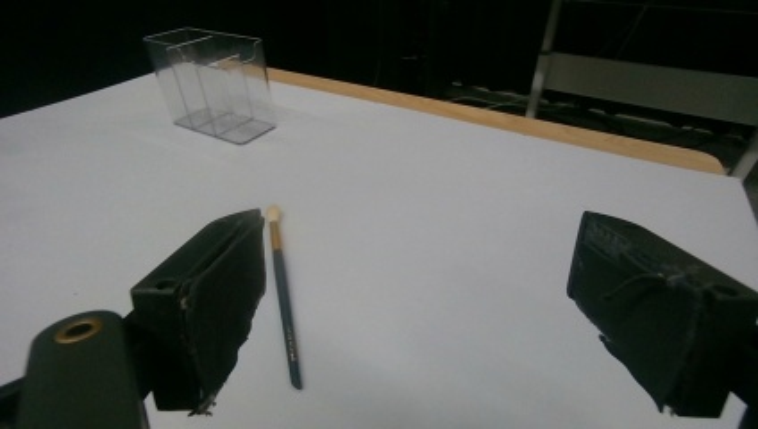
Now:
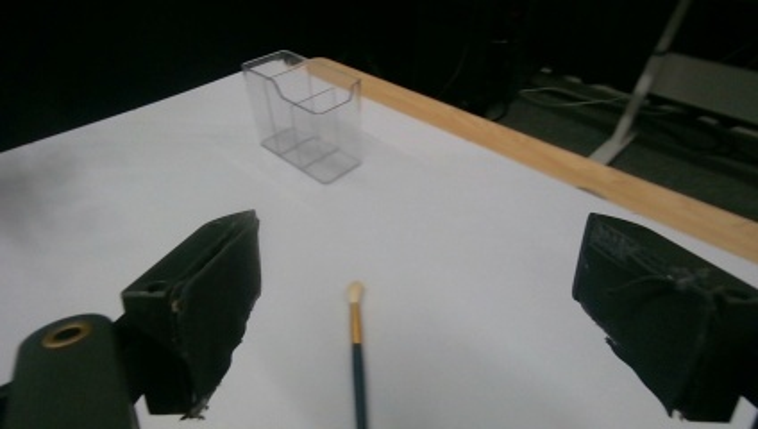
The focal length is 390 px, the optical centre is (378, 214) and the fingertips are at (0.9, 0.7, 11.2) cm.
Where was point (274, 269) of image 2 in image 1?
[202, 219]
